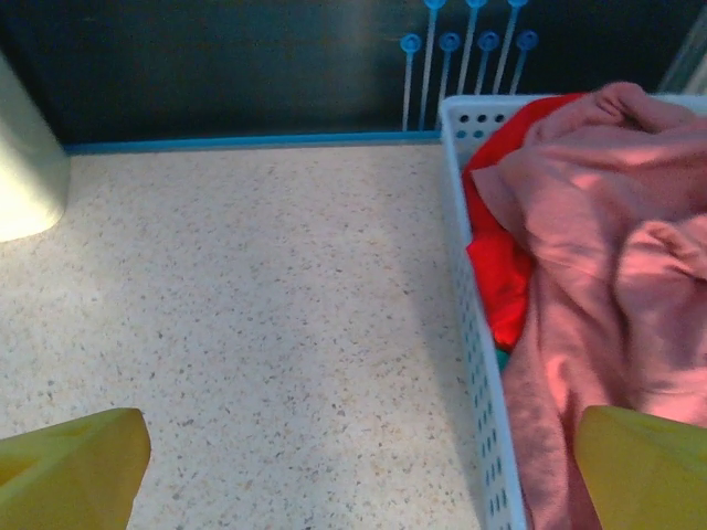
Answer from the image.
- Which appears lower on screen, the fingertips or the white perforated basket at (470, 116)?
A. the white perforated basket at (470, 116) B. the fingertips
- B. the fingertips
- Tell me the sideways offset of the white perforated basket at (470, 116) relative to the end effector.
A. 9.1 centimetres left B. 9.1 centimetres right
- B. 9.1 centimetres right
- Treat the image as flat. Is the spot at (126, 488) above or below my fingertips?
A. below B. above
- A. below
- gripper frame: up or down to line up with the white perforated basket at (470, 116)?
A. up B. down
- A. up
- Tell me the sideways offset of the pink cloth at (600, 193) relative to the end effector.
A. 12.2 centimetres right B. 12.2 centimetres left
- A. 12.2 centimetres right
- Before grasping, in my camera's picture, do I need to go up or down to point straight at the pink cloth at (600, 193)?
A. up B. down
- A. up
